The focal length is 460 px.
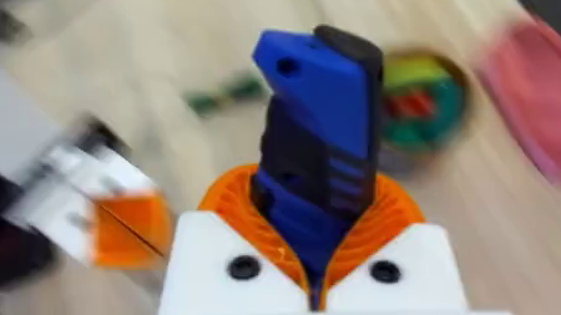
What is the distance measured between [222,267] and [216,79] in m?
0.52

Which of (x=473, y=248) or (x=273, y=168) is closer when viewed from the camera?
(x=273, y=168)

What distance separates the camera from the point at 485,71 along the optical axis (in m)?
0.59

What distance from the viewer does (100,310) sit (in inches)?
20.03

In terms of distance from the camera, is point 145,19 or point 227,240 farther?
point 145,19

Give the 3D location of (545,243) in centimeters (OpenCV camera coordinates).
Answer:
(31.3, 10.2, 52.7)

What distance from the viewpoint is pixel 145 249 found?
36.5 cm

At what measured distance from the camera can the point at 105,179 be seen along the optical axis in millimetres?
375

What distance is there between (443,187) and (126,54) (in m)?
0.46

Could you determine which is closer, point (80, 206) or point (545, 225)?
point (80, 206)

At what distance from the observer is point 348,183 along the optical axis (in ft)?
0.52

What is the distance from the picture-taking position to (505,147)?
572 millimetres

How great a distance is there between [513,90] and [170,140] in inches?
17.27

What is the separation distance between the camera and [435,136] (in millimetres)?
498

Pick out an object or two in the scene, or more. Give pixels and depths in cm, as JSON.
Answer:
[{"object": "screwdriver", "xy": [317, 151], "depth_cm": 15.8}]

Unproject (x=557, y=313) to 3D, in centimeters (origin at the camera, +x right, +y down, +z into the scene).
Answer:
(31.0, 17.5, 50.0)

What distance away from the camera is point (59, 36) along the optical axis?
646 millimetres

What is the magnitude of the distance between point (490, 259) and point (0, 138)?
498 millimetres
